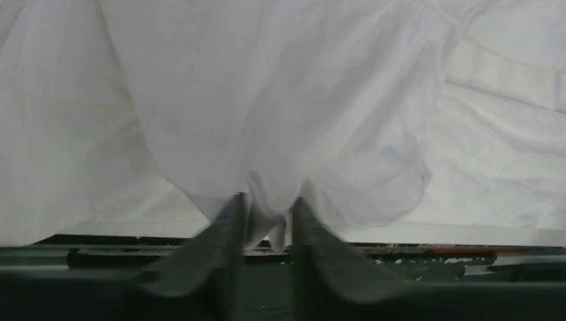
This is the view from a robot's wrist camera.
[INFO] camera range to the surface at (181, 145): 171 mm
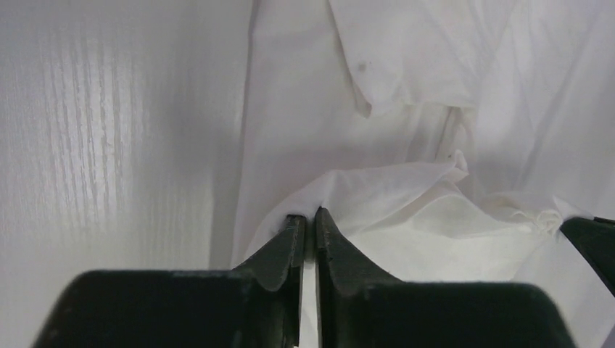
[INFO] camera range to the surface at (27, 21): 118 mm
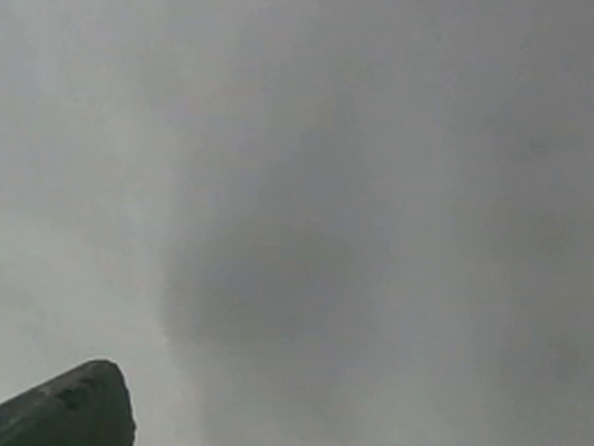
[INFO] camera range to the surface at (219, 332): 168 mm
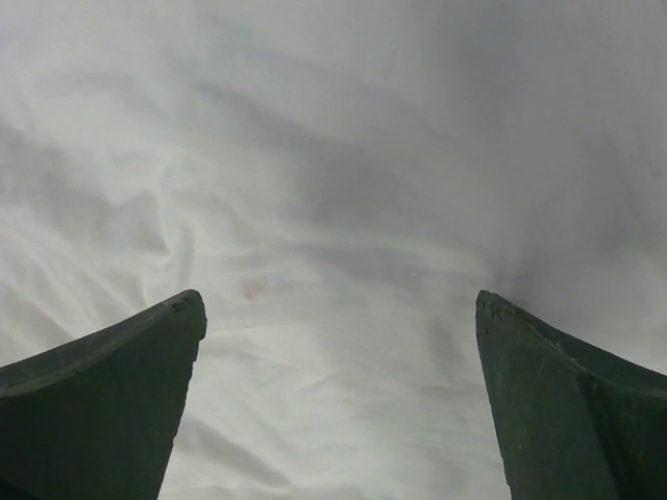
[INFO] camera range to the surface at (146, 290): 233 mm
